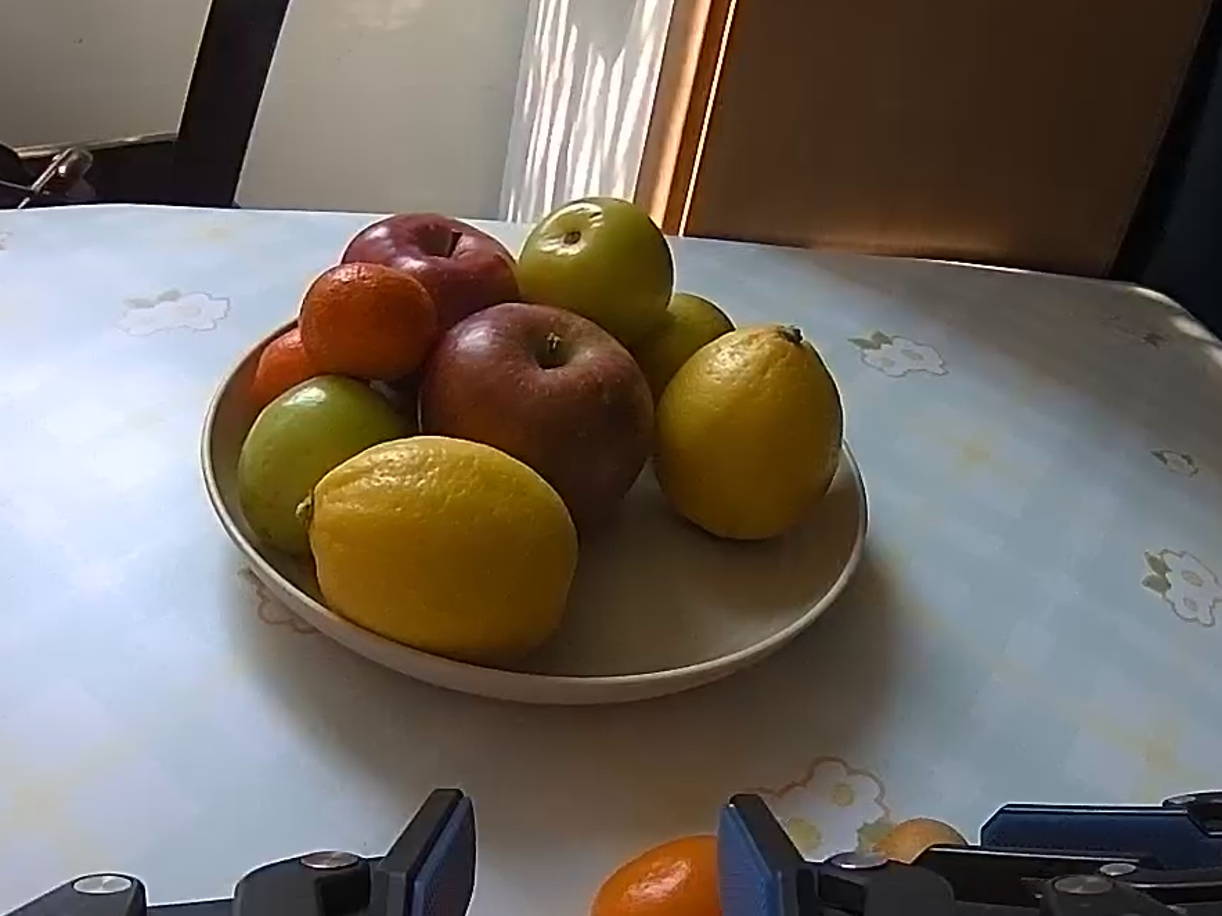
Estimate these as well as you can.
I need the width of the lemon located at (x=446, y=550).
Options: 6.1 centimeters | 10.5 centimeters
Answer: 6.1 centimeters
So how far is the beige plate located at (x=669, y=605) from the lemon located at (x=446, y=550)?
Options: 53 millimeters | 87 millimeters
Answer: 87 millimeters
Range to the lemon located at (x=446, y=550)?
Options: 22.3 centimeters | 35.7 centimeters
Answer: 22.3 centimeters
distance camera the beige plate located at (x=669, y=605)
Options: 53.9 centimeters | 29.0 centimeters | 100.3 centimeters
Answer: 29.0 centimeters
